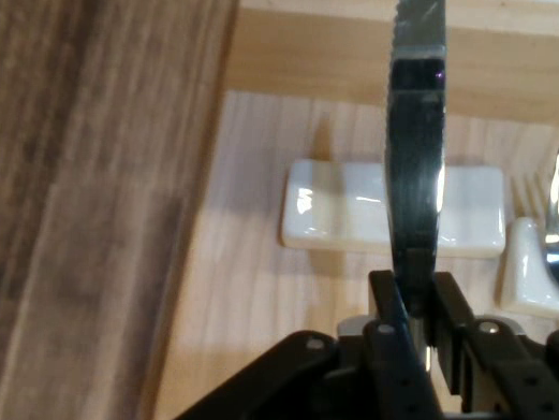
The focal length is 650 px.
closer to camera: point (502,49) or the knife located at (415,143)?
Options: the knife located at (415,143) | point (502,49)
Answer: the knife located at (415,143)
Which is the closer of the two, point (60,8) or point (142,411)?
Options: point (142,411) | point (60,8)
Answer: point (142,411)
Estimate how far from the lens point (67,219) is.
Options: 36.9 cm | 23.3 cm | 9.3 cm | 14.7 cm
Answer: 23.3 cm
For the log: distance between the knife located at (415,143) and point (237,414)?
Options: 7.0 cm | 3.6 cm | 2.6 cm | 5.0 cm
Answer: 7.0 cm
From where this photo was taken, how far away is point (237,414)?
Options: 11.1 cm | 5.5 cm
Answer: 11.1 cm
